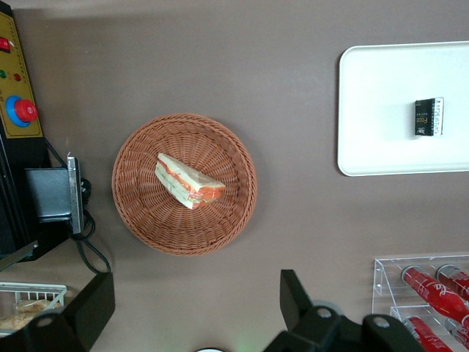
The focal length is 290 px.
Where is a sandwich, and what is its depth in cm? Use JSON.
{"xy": [188, 181], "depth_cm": 51.3}
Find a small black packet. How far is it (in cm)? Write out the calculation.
Location: (429, 117)
Edge pixels: (429, 98), (429, 136)
Apparent span = 136 − 98 = 38 px
Real span ≈ 7.3 cm
Distance = focal length × real span ÷ apparent span = 290 × 7.3 ÷ 38 = 55.7 cm
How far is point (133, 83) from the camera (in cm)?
58.8
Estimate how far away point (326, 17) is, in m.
0.565
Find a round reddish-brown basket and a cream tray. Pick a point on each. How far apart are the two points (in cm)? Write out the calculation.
Round reddish-brown basket: pixel (146, 213), depth ≈ 62.2 cm
Cream tray: pixel (381, 140), depth ≈ 61.0 cm
Gap across the image ≈ 53.4 cm
Depth gap = 62.2 − 61.0 = 1.2 cm
Distance = √(gap across the image² + depth gap²) = √(53.4² + 1.2²) = 53.4 cm
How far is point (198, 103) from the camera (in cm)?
59.6
